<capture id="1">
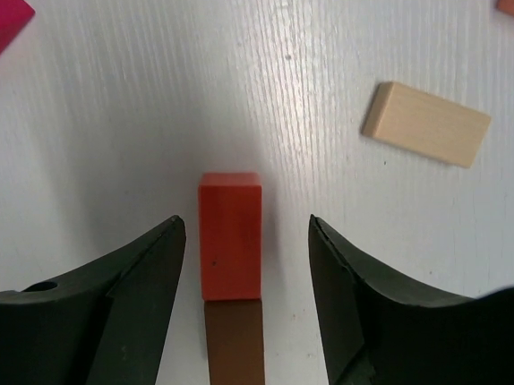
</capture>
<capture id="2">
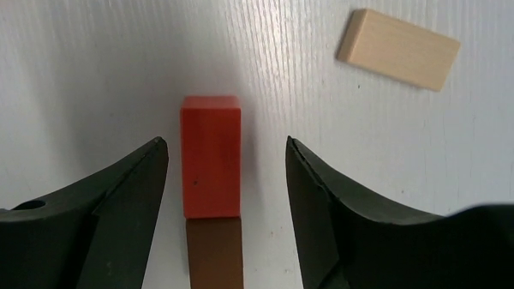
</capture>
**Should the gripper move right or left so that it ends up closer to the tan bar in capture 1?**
right

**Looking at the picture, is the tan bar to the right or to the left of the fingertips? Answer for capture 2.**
right

